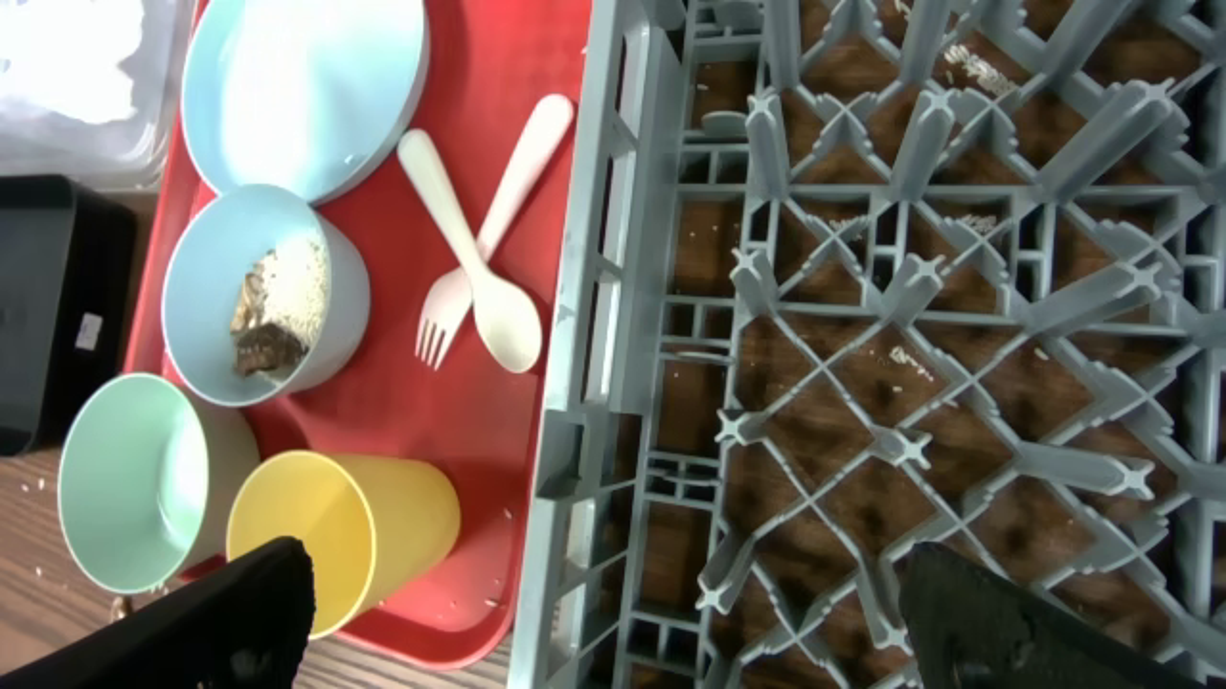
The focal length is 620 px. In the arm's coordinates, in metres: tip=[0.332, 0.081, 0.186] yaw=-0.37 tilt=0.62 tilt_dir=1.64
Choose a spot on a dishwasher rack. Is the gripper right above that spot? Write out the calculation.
Dishwasher rack: at (864, 345)
Spot straight below the gripper: (734, 474)
Offset right in the picture ~ 0.056 m
Offset up in the picture ~ 0.056 m
Picture right, in the arm's axes = (cos(yaw), sin(yaw)) = (cos(-0.37), sin(-0.37)) = (0.932, -0.362)
Picture up, in the arm's axes = (-sin(yaw), cos(yaw)) = (0.362, 0.932)
Move = offset right * picture right + offset up * picture up = 0.056 * (0.932, -0.362) + 0.056 * (0.362, 0.932) = (0.072, 0.032) m
New position = tip + move = (0.332, 0.081) + (0.072, 0.032) = (0.404, 0.113) m
Length of the move = sqrt(0.072**2 + 0.032**2) = 0.079 m
Lined up (within 0.02 m)? 0.079 >= 0.02, so no
